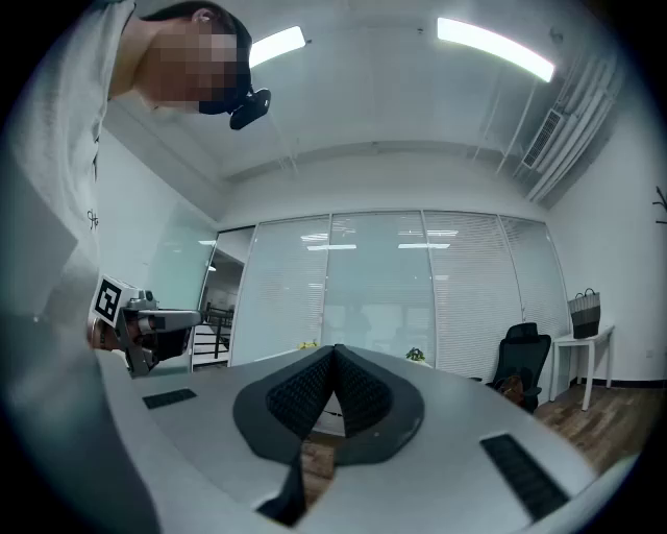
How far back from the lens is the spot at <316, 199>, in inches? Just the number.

78.3

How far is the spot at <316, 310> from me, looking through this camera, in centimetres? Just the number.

152.5

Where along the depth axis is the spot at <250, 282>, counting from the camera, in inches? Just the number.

70.5

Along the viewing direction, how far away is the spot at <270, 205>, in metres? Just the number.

2.140

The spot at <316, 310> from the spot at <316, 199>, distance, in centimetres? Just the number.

141.1

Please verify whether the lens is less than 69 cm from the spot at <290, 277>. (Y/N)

N

